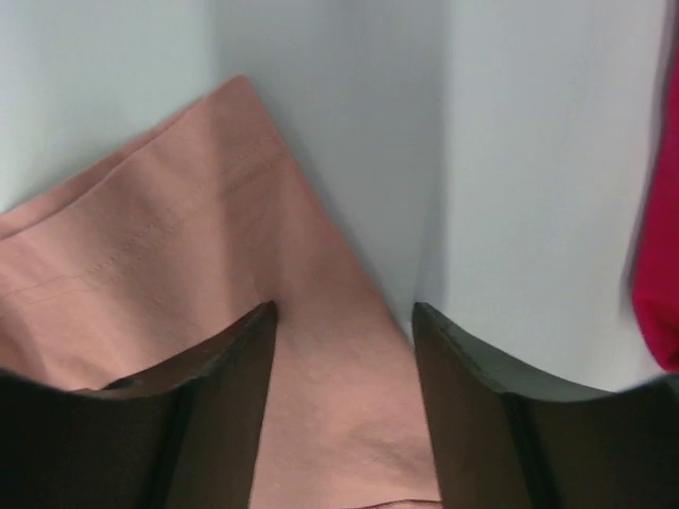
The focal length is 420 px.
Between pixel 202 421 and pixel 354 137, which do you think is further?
pixel 354 137

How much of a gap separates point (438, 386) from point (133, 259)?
11.4 centimetres

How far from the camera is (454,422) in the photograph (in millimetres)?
97

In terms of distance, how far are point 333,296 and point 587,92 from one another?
112mm

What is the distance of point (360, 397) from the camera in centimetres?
17.2

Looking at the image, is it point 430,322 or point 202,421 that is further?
point 430,322

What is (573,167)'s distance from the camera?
144mm

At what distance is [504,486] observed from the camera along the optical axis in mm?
68

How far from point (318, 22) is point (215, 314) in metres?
0.110

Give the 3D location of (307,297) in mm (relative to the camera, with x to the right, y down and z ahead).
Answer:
(-15, 15, 159)

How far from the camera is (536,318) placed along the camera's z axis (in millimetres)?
168

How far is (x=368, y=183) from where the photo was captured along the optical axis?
14.8cm

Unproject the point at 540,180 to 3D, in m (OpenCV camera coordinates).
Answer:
(0.071, -0.028, 0.148)

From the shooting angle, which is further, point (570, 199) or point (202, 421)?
point (570, 199)

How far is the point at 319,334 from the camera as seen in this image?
16.3 cm

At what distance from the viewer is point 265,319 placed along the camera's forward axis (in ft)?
0.446

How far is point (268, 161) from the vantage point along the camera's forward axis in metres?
0.140

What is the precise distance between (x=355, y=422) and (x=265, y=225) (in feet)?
0.306

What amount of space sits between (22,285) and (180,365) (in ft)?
0.345

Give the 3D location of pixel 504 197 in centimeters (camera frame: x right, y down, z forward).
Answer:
(5.8, -2.2, 15.1)

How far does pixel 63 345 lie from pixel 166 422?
127mm
